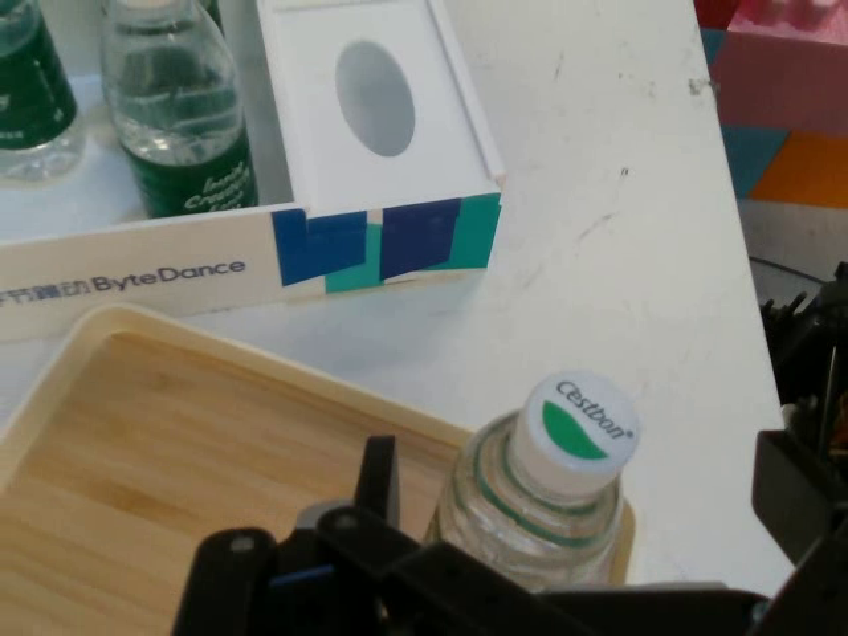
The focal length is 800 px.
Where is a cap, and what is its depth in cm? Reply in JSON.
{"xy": [578, 429], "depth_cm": 21.8}
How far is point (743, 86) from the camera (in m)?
1.020
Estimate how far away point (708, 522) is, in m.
0.403
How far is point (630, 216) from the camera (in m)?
0.501
